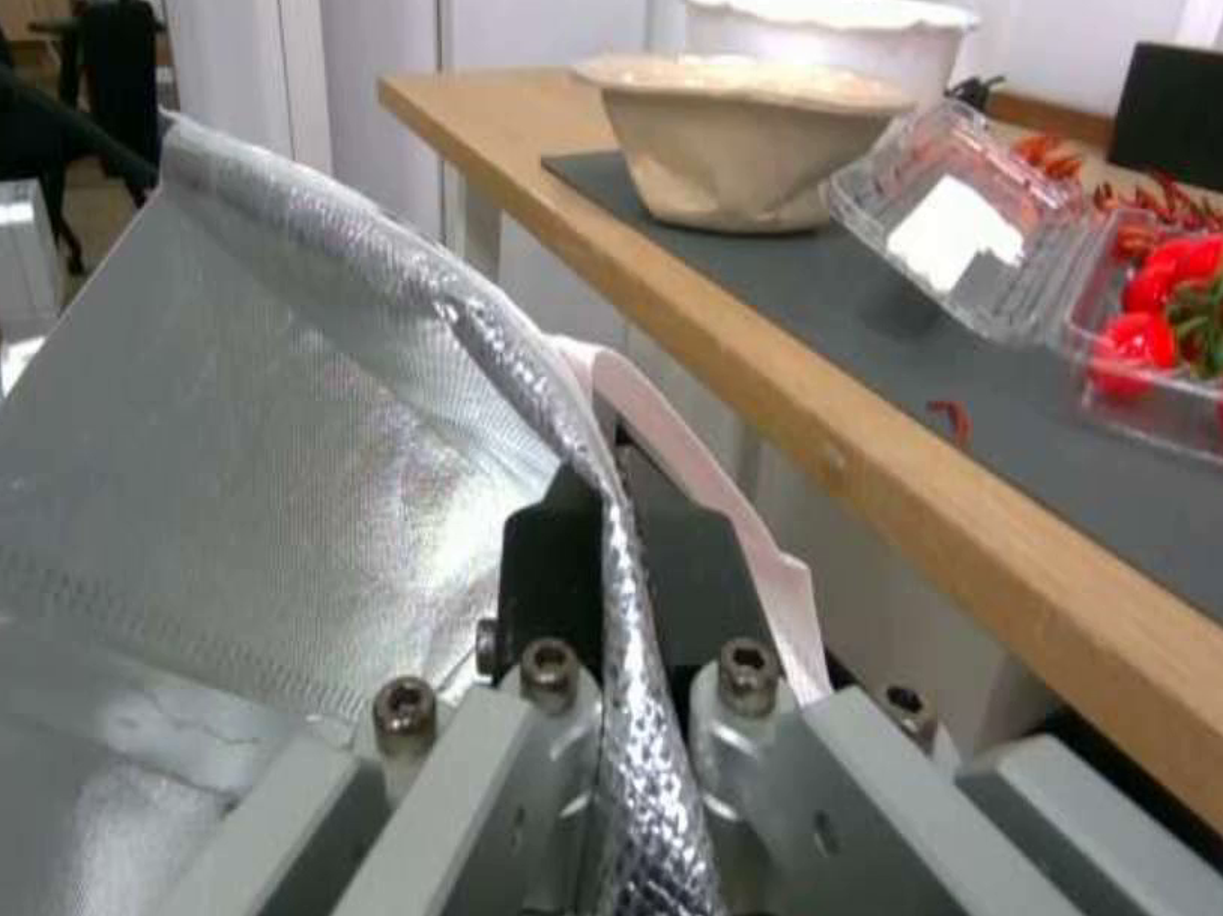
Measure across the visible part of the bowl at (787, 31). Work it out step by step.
True size ≈ 18.7 cm
Edges: (685, 14), (954, 59)
Size in pixels = √((954 - 685)² + (59 - 14)²) = 273 px
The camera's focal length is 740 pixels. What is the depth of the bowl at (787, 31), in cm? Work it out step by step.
Distance from the camera = focal length × true size / size in pixels = 740 × 18.7 / 273 = 50.7 cm
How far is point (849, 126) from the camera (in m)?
0.390
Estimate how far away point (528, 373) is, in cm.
13.6
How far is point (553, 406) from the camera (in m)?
0.134
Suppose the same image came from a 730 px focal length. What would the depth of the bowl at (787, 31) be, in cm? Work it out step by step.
Distance from the camera = focal length × true size / size in pixels = 730 × 18.7 / 273 = 50.0 cm
